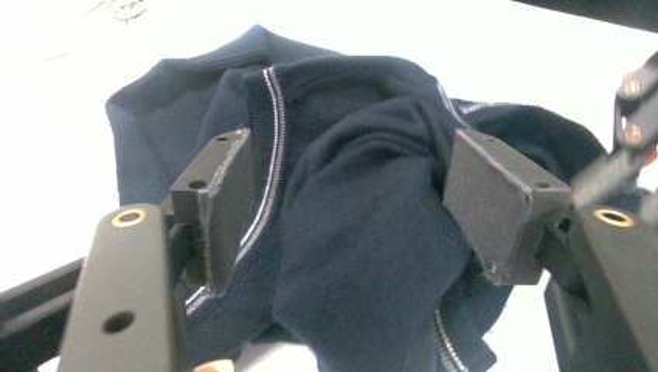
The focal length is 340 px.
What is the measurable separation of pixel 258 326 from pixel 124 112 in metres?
0.20

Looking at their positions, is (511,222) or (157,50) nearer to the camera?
(511,222)

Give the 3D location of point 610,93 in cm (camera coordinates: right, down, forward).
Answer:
(26.7, -8.8, 31.7)

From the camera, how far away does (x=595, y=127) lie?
0.29 m

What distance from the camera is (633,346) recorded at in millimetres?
49

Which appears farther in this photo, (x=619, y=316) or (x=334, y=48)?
(x=334, y=48)

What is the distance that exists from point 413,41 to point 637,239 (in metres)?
0.36

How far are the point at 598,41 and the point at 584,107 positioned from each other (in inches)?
4.74

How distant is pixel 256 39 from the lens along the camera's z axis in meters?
0.34

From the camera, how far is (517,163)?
0.09m

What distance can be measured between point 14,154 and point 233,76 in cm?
20.3

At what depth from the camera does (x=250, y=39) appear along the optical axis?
33.9cm

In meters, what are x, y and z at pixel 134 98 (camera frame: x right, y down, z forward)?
(-0.166, -0.075, 0.285)

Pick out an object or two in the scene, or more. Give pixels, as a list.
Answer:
- garment (357, 256)

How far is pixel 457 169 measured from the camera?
106 mm

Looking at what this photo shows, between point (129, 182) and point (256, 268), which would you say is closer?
point (256, 268)

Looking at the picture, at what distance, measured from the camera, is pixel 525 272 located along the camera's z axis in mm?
82

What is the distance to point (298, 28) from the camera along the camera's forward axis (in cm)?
40.2
